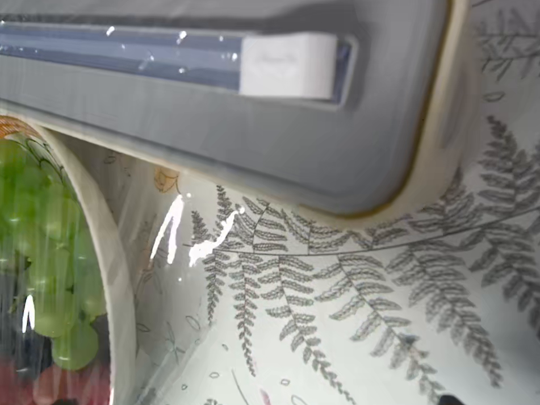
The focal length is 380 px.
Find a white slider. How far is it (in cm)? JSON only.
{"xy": [289, 64], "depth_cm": 7.6}
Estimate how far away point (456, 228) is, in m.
0.118
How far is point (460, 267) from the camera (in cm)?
11.8
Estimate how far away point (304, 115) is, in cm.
8.0
